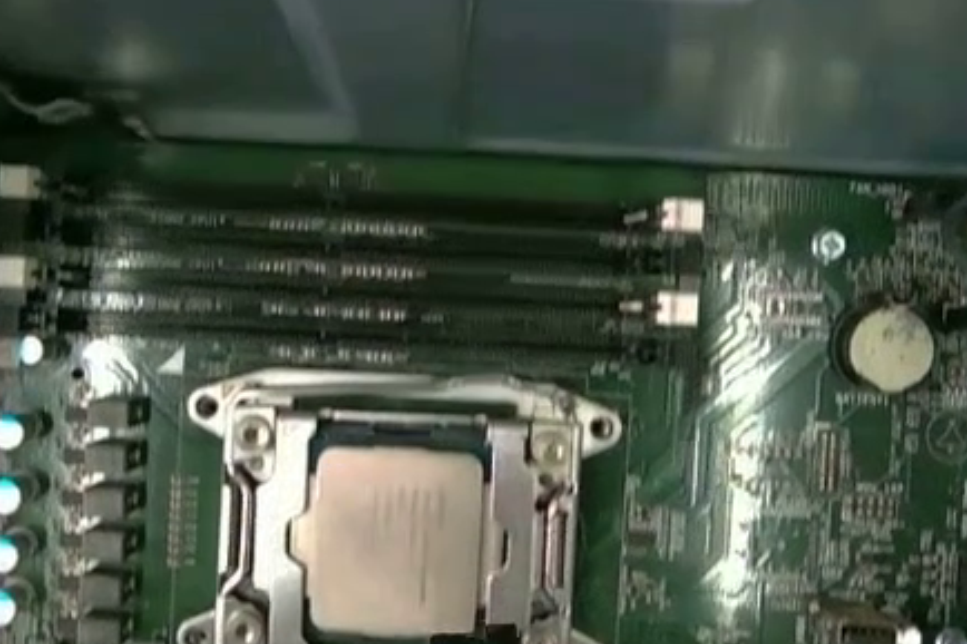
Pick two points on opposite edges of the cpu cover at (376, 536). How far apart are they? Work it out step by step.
Physical size ≈ 8.3 cm
Edge pixels: (221, 528), (574, 548)
Size in pixels = √((574 - 221)² + (548 - 528)²) = 354 px
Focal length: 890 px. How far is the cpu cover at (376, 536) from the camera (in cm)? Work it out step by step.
Depth = focal length · physical size / size in pixels = 890 · 8.3 / 354 = 20.9 cm
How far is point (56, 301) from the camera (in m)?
0.203
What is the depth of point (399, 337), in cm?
20.9
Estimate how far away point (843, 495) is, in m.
0.211
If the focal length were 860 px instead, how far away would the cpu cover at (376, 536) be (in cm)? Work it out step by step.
Depth = focal length · physical size / size in pixels = 860 · 8.3 / 354 = 20.2 cm
